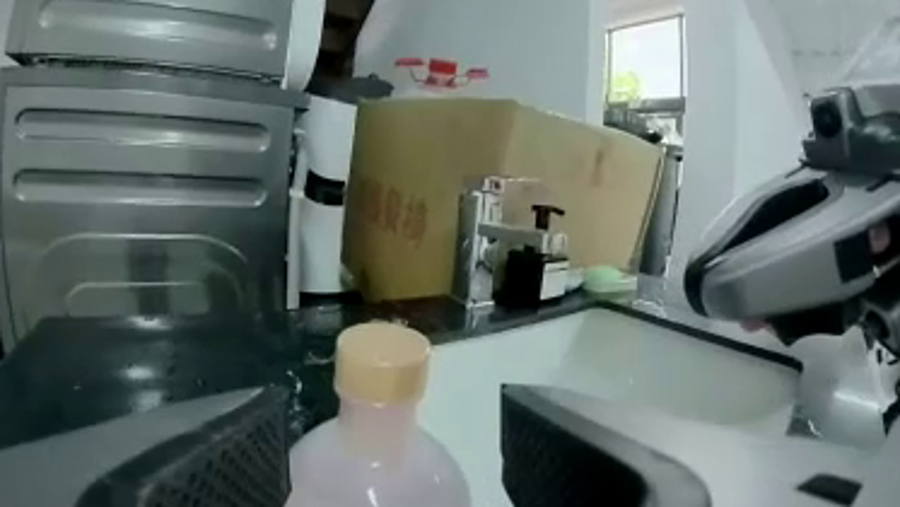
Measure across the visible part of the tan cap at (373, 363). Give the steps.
Physical span: about 3.1 cm
Edges: (337, 361), (428, 367)
Apparent span = sqrt((428 - 337)^2 + (367 - 361)^2) = 91 px
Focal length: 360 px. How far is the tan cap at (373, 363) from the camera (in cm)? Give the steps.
Distance = focal length * physical span / apparent span = 360 * 3.1 / 91 = 12.3 cm
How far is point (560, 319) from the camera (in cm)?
47.9
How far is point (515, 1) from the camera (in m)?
1.18
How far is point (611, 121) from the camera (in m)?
1.20
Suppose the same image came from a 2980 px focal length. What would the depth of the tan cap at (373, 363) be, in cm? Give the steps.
Distance = focal length * physical span / apparent span = 2980 * 3.1 / 91 = 101.5 cm
